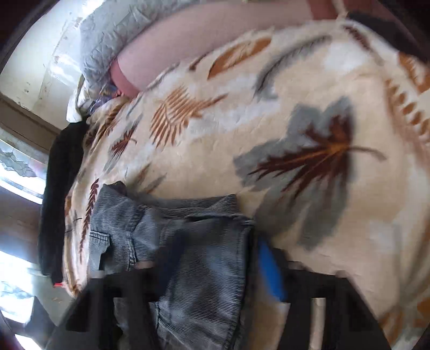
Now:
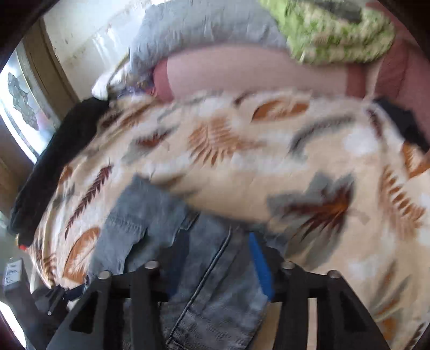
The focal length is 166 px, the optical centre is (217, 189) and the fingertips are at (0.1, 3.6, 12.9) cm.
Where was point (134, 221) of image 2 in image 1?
[103, 232]
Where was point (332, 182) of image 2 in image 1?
[319, 114]
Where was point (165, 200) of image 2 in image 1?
[126, 202]
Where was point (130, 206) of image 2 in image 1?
[99, 219]
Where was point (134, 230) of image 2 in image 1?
[103, 240]
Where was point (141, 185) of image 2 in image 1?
[104, 194]
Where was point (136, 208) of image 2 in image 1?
[103, 219]
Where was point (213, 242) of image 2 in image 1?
[155, 237]
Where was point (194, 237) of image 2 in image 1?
[137, 235]
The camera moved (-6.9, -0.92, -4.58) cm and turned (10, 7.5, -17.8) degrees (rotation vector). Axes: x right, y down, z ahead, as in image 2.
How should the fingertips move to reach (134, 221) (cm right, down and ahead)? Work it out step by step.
Same point in image 1: (103, 232)
Lens distortion: too large to triangulate
Depth by eye ~ 17.6 cm
Right of the camera ~ -9.9 cm
Down from the camera ~ 3.8 cm
Offset = (right, down, depth) - fingertips = (-9.9, 3.8, 17.6) - (0.1, 3.6, 12.9) = (-10.0, 0.2, 4.7) cm
Would the fingertips close on that exact spot? no
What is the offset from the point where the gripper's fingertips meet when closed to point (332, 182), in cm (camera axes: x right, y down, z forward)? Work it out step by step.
Same point in image 1: (319, 114)
Lens distortion: too large to triangulate
Depth by eye ~ 20.4 cm
Right of the camera ~ 17.2 cm
Down from the camera ~ -1.1 cm
Offset = (right, down, depth) - fingertips = (17.2, -1.1, 20.4) - (0.1, 3.6, 12.9) = (17.1, -4.7, 7.5) cm
Would the fingertips close on that exact spot? no
